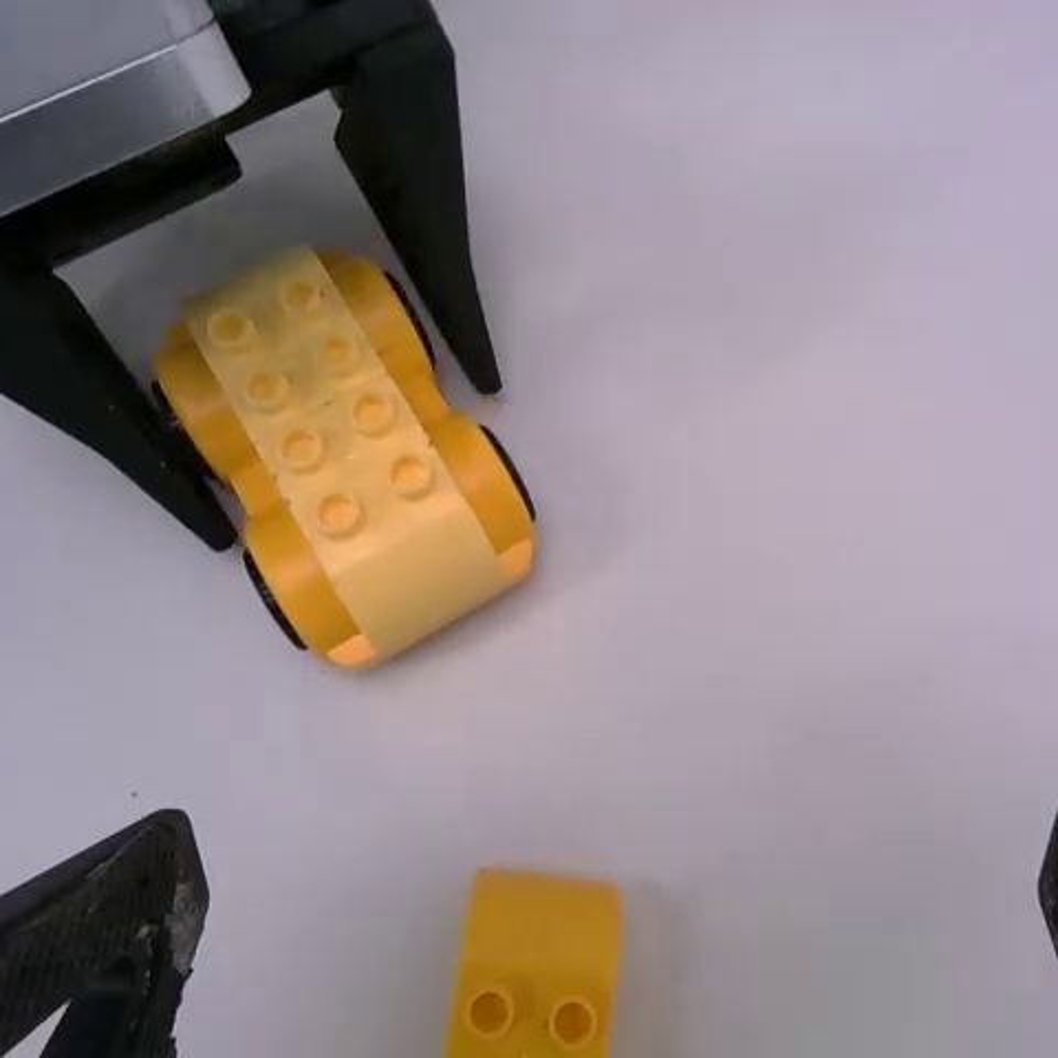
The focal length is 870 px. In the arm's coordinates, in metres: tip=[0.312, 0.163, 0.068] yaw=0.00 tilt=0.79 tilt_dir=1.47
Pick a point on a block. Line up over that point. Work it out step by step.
Block: at (536, 953)
Going straight down, the gripper lands at: (582, 847)
Gap right in the picture ≈ -0.010 m
Gap up in the picture ≈ -0.019 m
Picture right, in the arm's axes = (cos(yaw), sin(yaw)) = (cos(0.00), sin(0.00)) = (1.000, 0.000)
Picture up, in the arm's axes = (-sin(yaw), cos(yaw)) = (0.000, 1.000)
Move = gap right · picture right + gap up · picture up = -0.010 · (1.000, 0.000) + (-0.019) · (0.000, 1.000) = (-0.010, -0.019) m
Target = tip + move = (0.312, 0.163) + (-0.010, -0.019) = (0.302, 0.144) m
Distance to move = √((-0.010)² + (-0.019)²) = 0.021 m
Lined up before moving (within 0.02 m)? 0.021 ≥ 0.02, so no
